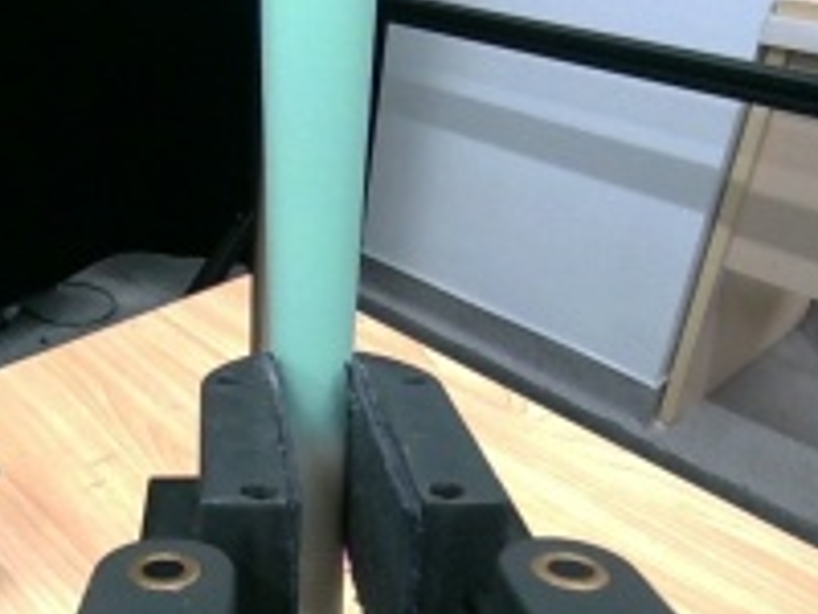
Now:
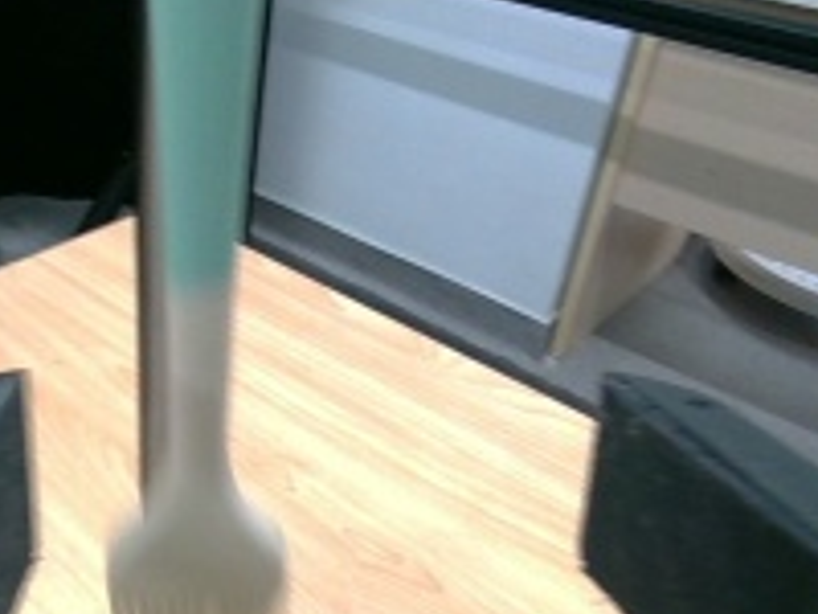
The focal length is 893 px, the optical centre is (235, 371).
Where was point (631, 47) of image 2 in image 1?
[743, 114]
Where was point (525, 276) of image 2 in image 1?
[633, 339]
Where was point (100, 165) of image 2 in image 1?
[213, 226]
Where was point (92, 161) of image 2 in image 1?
[205, 221]
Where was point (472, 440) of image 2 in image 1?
[557, 491]
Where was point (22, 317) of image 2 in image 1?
[144, 366]
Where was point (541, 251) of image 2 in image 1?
[650, 315]
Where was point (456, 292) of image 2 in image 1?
[562, 354]
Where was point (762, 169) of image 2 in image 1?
out of view
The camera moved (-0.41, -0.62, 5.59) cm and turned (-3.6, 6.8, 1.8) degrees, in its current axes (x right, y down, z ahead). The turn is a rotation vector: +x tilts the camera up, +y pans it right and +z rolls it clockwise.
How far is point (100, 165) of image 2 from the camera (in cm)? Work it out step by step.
In image 1: (213, 226)
Lens distortion: small
Without the rotation = (213, 226) rotated by (3.6, -6.8, -1.8) degrees = (100, 168)
Shift in y = 168 - 165 = 3 px, too small to triangulate
Depth by eye ≈ 205.0 cm
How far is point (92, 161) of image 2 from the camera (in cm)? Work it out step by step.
In image 1: (205, 221)
Lens distortion: small
Without the rotation = (205, 221) rotated by (3.6, -6.8, -1.8) degrees = (91, 163)
Shift in y = 163 - 161 = 2 px, too small to triangulate
Depth by eye ≈ 202.5 cm
